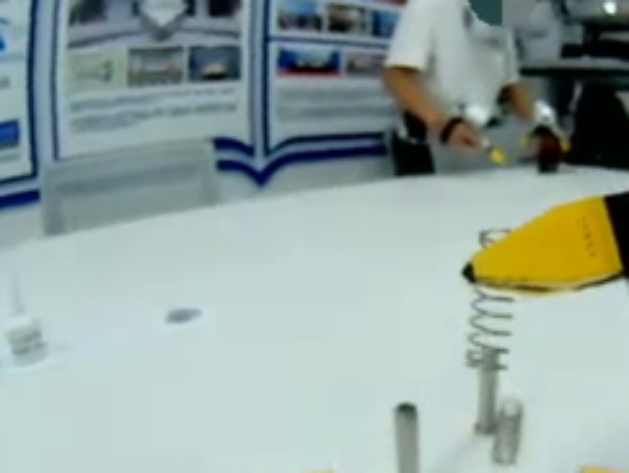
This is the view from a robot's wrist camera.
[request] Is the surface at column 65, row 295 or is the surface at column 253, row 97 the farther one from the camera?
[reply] surface at column 253, row 97
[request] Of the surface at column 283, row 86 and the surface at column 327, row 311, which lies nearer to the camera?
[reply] surface at column 327, row 311
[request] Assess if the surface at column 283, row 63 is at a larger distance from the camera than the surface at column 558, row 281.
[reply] Yes
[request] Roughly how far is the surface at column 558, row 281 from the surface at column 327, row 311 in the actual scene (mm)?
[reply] 364
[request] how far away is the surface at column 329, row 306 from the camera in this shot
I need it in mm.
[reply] 508
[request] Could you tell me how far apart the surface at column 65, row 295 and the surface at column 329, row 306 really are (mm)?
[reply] 361
